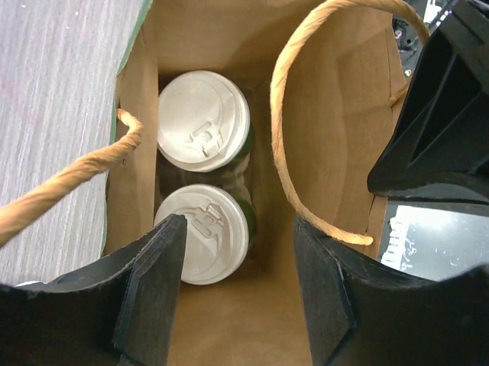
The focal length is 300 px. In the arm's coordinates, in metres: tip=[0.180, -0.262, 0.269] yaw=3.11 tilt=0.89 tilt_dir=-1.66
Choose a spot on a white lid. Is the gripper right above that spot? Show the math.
White lid: pixel (204, 112)
Going straight down, the gripper lands at: (232, 208)
Error right in the image ≈ -0.024 m
Error up in the image ≈ 0.080 m
Image right, in the arm's axes = (cos(yaw), sin(yaw)) = (cos(3.11), sin(3.11)) = (-1.000, 0.032)
Image up, in the arm's axes = (-sin(yaw), cos(yaw)) = (-0.032, -1.000)
Move = error right × image right + error up × image up = -0.024 × (-1.000, 0.032) + 0.080 × (-0.032, -1.000) = (0.021, -0.081) m
New position = tip + move = (0.180, -0.262) + (0.021, -0.081) = (0.201, -0.343) m
Distance to move = √(0.021² + (-0.081)²) = 0.084 m
Lined up (within 0.02 m)? 0.084 ≥ 0.02, so no
